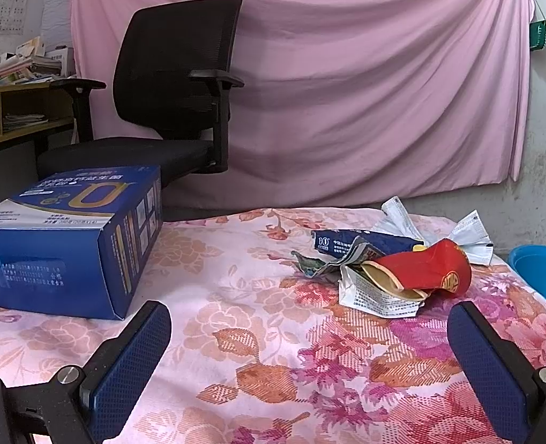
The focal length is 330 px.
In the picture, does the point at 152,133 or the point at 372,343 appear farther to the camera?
the point at 152,133

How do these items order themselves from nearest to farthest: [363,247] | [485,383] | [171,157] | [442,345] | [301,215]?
[485,383] → [442,345] → [363,247] → [301,215] → [171,157]

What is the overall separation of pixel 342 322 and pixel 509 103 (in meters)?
1.34

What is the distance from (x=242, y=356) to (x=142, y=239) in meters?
0.15

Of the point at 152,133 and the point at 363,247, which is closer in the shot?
the point at 363,247

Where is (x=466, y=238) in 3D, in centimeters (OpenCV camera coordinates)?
(22.8, 2.1, 34.2)

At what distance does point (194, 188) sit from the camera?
119.3cm

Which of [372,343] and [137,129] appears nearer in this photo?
[372,343]

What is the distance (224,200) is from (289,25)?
0.68 metres

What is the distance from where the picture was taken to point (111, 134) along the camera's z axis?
106.9cm

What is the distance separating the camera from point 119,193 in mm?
258

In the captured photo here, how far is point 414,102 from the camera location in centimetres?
108.9

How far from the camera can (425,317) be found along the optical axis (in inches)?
8.62

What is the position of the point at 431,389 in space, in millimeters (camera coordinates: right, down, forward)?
(88, 97, 155)

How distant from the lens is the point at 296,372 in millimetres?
177

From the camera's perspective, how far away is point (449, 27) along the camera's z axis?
971 mm

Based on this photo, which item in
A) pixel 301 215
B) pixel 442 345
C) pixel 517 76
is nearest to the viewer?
pixel 442 345

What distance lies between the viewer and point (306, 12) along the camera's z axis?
0.98 metres

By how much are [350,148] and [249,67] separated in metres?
0.47

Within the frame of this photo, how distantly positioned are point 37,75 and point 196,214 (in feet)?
2.70

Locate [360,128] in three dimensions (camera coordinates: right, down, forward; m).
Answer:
(0.315, -0.337, 1.130)

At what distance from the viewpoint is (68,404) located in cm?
5.5

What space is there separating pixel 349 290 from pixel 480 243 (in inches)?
9.05
